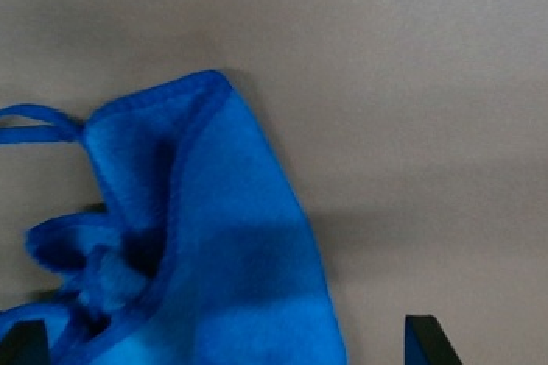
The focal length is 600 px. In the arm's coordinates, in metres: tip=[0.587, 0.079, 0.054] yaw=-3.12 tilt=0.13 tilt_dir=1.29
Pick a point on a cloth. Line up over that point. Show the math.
Cloth: at (217, 311)
Spot straight below the gripper: (238, 252)
Error right in the image ≈ -0.007 m
Error up in the image ≈ -0.021 m
Image right, in the arm's axes = (cos(yaw), sin(yaw)) = (cos(-3.12), sin(-3.12)) = (-1.000, -0.022)
Image up, in the arm's axes = (-sin(yaw), cos(yaw)) = (0.022, -1.000)
Move = error right · image right + error up · image up = -0.007 · (-1.000, -0.022) + (-0.021) · (0.022, -1.000) = (0.007, 0.021) m
New position = tip + move = (0.587, 0.079) + (0.007, 0.021) = (0.594, 0.100) m
Length of the move = √(0.007² + 0.021²) = 0.022 m
Lined up already (within 0.02 m)? 0.022 ≥ 0.02, so no
